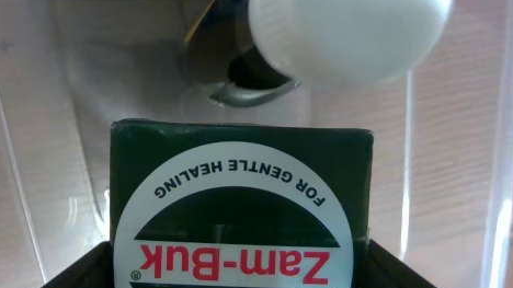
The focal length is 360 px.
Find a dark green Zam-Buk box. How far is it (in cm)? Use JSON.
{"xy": [240, 197], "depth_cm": 8.0}
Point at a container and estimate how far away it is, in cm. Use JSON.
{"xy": [19, 60], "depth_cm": 14.8}
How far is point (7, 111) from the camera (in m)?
0.152
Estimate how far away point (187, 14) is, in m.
0.157
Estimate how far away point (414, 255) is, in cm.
21.4
